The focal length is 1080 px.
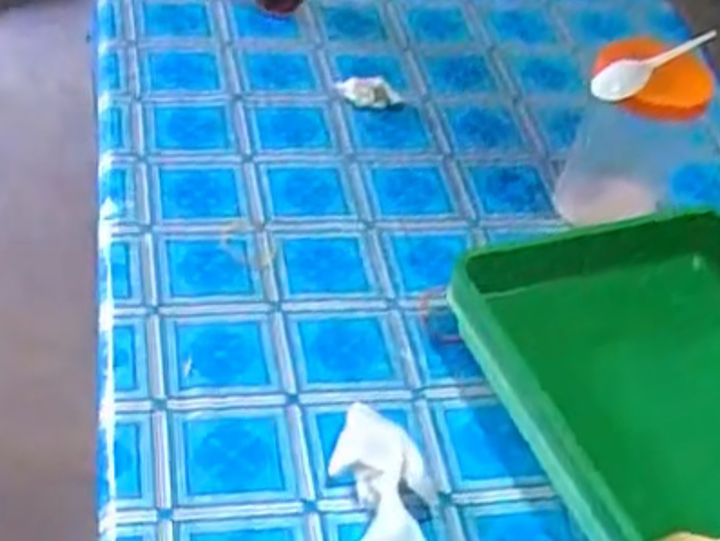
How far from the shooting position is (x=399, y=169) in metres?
1.043

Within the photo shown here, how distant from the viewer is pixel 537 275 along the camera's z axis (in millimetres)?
898

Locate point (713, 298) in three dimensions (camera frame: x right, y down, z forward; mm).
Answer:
(284, 23, 897)

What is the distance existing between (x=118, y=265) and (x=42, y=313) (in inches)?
34.90

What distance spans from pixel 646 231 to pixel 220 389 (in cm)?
37.1

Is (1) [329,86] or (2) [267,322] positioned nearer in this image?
(2) [267,322]

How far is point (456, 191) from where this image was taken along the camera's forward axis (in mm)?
1023

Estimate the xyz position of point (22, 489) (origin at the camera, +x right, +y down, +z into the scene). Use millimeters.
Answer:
(-506, 328, 1587)

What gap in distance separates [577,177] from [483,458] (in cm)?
34.3

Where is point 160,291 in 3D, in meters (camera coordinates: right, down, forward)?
(-0.167, 0.017, 0.895)

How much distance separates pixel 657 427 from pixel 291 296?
32.1 centimetres

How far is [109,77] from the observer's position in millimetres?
1076

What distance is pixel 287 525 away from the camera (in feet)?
2.436

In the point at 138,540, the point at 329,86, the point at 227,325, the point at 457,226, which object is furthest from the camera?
the point at 329,86

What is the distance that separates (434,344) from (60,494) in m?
0.931

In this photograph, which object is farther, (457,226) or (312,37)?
(312,37)

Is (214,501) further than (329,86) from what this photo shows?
No

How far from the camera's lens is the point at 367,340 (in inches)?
34.73

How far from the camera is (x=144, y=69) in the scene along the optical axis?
42.32 inches

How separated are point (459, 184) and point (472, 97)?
0.531ft

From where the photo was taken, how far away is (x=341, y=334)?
0.881m

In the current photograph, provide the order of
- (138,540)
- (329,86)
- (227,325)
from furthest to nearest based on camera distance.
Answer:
1. (329,86)
2. (227,325)
3. (138,540)

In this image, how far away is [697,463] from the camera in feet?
2.964
